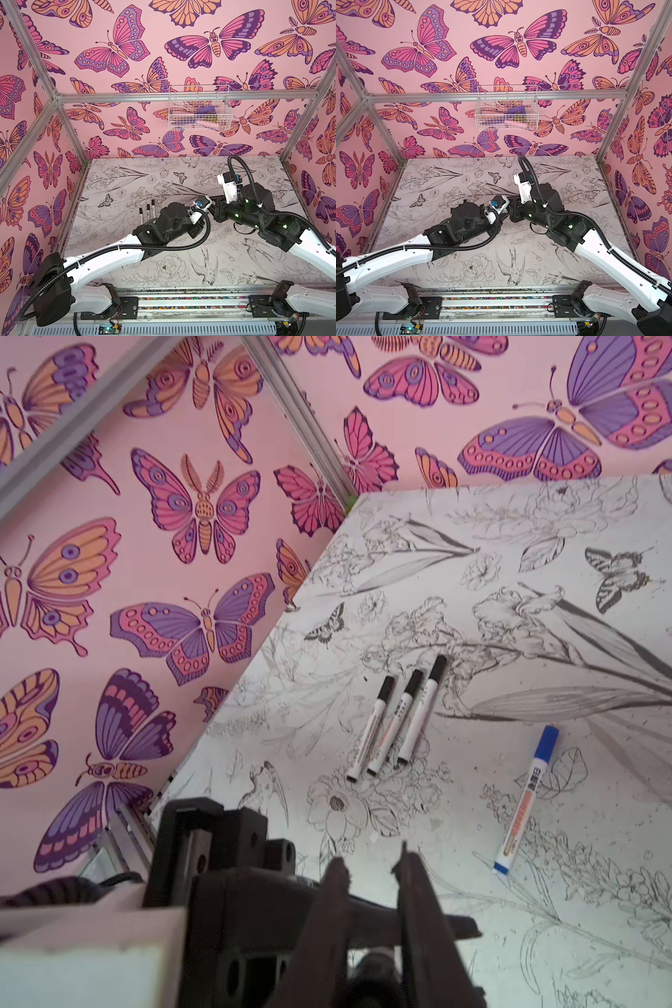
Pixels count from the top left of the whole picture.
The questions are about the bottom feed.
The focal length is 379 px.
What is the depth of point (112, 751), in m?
0.632
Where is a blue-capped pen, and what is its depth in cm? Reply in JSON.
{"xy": [525, 798], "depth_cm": 34.8}
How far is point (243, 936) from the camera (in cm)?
10.7
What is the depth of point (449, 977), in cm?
6.0
